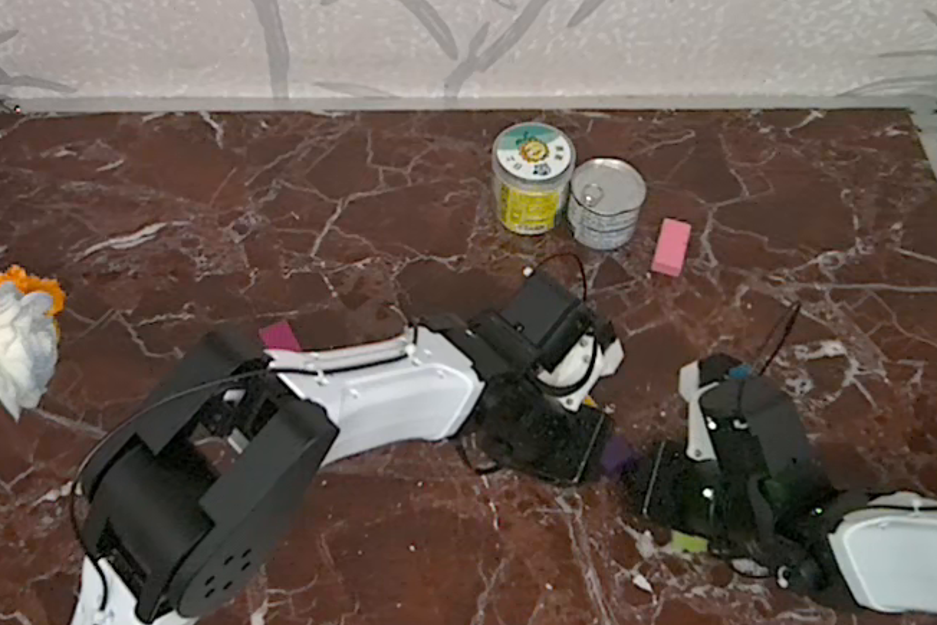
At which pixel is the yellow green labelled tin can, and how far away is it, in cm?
(531, 158), 106.9 cm
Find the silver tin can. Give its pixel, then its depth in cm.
(607, 191), 107.9 cm
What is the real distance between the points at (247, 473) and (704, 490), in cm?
41.6
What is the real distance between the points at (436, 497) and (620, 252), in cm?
33.4
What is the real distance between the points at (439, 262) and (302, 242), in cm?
14.6
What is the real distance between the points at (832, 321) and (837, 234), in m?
0.12
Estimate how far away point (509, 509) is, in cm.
92.2
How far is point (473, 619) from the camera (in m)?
0.86
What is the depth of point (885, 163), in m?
1.18
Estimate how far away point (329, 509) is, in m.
0.92
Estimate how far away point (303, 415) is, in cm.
55.0
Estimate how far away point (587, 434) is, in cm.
84.8
